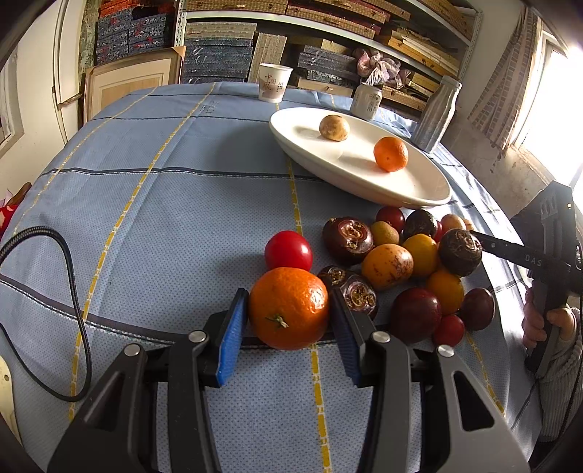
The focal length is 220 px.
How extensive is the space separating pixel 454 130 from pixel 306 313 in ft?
6.266

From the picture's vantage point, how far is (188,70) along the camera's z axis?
91.4cm

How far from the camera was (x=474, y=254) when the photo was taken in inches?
5.14

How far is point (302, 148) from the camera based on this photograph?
0.191m

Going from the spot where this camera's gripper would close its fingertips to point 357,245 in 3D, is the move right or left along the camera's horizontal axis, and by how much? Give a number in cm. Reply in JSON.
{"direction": "right", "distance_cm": 5.2}

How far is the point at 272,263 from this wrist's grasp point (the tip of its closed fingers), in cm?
2.5

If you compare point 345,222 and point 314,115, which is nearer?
point 345,222

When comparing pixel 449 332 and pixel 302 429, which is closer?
pixel 302 429

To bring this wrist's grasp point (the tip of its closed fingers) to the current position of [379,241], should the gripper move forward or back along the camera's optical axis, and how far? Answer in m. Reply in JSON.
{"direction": "forward", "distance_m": 0.046}

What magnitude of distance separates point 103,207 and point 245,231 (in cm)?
14.5

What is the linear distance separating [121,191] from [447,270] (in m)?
0.305

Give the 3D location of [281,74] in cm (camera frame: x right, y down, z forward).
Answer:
(-1.4, -34.0, 36.9)

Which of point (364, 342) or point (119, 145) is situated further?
point (119, 145)

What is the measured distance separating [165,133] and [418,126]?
0.539 meters

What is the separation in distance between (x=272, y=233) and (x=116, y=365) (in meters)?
0.145

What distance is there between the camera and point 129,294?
120 millimetres

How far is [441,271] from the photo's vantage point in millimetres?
150

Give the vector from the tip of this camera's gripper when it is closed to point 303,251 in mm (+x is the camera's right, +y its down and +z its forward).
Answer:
(10, -27, 12)

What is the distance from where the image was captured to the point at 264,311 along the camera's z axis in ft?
0.343

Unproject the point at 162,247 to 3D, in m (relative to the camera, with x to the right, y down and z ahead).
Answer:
(-0.094, 0.006, 0.150)

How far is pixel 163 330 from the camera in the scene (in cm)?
11.3

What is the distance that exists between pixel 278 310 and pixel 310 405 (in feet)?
0.208

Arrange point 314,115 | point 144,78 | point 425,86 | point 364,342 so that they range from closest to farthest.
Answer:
point 364,342
point 314,115
point 144,78
point 425,86

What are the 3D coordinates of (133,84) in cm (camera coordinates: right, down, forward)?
(-84.2, -84.6, 76.9)

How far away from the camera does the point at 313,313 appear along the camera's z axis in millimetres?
104

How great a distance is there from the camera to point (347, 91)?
1.147 m

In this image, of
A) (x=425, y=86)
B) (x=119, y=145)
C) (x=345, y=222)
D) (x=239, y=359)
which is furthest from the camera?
(x=425, y=86)
